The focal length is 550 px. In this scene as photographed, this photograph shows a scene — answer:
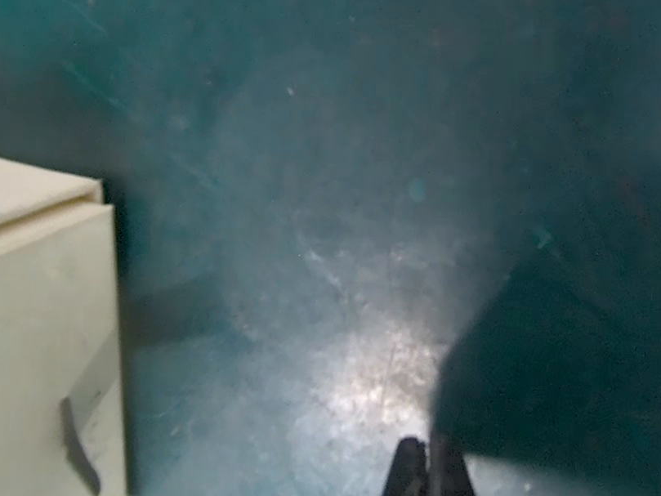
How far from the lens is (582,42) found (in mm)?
75

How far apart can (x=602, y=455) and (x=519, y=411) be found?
0.015 meters

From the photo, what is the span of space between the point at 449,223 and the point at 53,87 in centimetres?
8.7

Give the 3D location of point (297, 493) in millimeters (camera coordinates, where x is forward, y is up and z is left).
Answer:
(126, -47, 6)

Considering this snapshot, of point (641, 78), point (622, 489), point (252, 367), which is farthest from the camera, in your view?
point (252, 367)

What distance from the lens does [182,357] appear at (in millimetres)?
128

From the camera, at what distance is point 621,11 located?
0.234 feet

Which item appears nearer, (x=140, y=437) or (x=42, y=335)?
(x=42, y=335)

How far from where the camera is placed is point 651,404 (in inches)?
3.46

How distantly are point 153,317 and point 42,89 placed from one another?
0.165 ft

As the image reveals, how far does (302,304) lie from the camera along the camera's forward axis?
111 millimetres

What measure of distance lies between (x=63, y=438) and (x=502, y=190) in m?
0.098

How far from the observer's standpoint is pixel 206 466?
0.442 ft

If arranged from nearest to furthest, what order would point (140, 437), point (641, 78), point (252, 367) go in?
point (641, 78) → point (252, 367) → point (140, 437)

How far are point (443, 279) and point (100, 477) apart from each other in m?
0.090

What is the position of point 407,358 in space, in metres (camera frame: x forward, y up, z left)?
(0.104, -0.018, -0.015)

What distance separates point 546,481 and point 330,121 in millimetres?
71

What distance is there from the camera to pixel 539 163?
3.27 inches

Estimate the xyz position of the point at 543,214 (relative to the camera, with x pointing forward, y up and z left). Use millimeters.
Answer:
(85, 5, -35)

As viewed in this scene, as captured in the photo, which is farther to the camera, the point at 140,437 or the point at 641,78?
the point at 140,437

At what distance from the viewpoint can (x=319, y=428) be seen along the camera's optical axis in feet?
0.388

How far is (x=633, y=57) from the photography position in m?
0.073

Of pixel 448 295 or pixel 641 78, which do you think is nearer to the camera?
pixel 641 78
